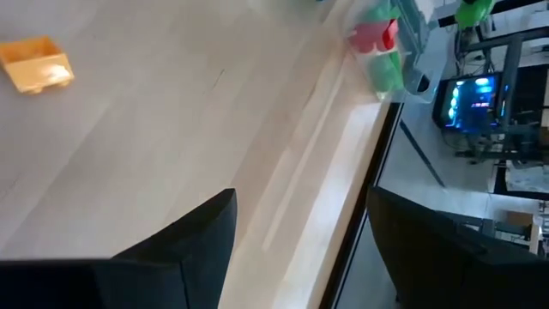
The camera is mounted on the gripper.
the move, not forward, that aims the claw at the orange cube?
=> Left: 15.8 centimeters, up: 4.8 centimeters
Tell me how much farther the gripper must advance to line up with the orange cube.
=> 8.6 centimeters
